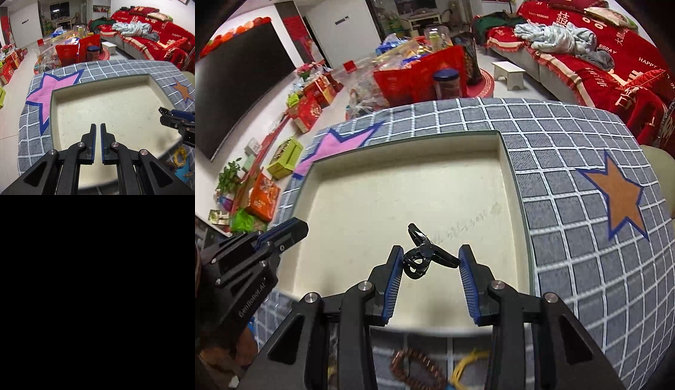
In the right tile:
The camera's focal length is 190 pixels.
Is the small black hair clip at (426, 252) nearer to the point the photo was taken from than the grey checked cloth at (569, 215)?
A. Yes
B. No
A
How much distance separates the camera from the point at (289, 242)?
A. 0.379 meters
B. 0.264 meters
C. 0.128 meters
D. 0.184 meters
C
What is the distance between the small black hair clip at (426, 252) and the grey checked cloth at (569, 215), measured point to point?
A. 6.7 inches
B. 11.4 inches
A
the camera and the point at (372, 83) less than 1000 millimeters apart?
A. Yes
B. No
A
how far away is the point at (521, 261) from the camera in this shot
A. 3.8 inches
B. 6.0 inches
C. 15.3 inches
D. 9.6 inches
B
